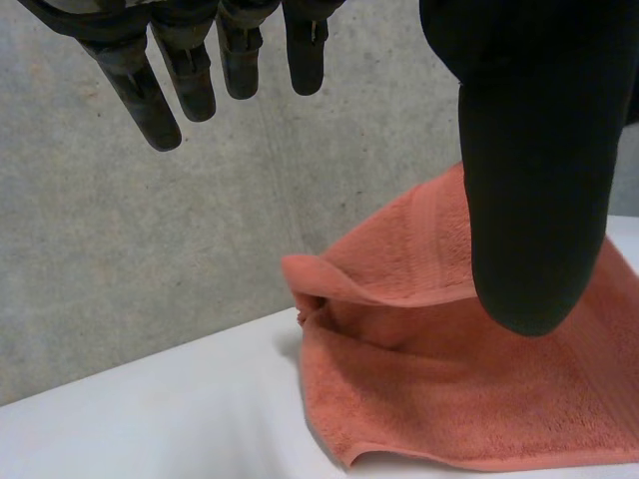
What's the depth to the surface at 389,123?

The depth is 726 mm.

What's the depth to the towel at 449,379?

The depth is 365 mm.

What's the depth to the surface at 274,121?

The depth is 651 mm.

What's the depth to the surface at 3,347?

The depth is 559 mm.

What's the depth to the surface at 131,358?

The depth is 620 mm.

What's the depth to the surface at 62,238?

The depth is 566 mm.

